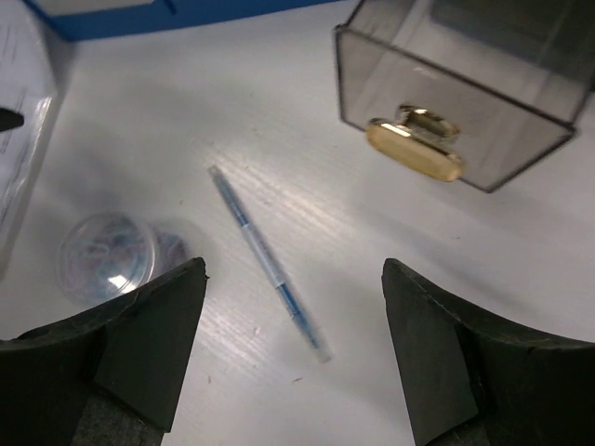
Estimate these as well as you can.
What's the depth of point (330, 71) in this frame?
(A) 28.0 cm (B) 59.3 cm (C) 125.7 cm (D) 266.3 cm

(A) 28.0 cm

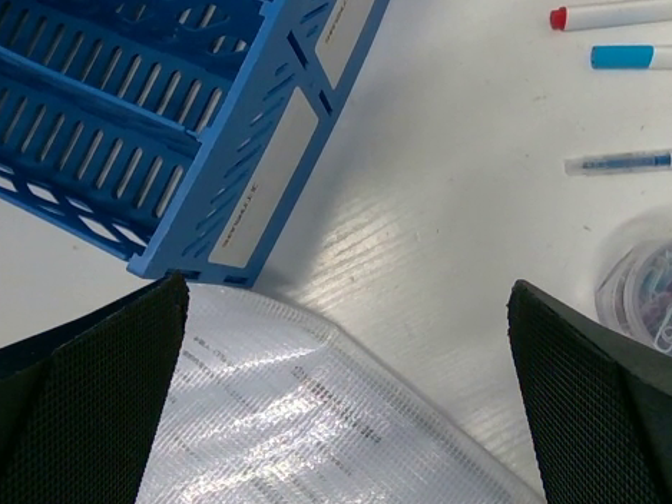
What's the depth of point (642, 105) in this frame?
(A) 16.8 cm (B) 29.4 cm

(B) 29.4 cm

